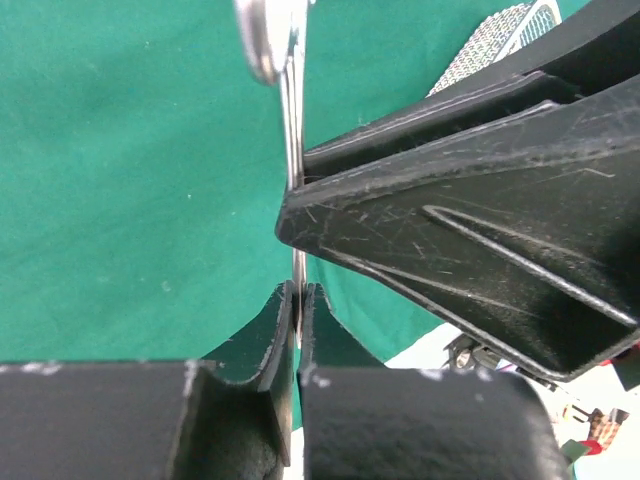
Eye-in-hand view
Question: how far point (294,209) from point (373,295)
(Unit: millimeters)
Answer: 377 millimeters.

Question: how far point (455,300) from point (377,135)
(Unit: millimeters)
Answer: 45 millimeters.

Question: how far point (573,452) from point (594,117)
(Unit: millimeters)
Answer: 1423 millimeters.

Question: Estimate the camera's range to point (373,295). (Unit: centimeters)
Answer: 45.6 centimeters.

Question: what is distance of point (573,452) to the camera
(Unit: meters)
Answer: 1.136 meters.

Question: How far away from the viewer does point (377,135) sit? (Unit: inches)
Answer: 3.9 inches.

